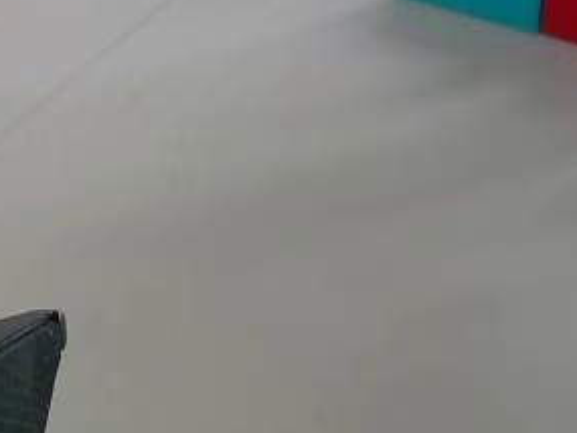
### So how far away from us is point <169, 85> in this picture?
around 343 mm

### So how far away from us is point <503, 23> in this picture?
around 343 mm

### So how far away from us is point <563, 179> in this picture?
around 249 mm

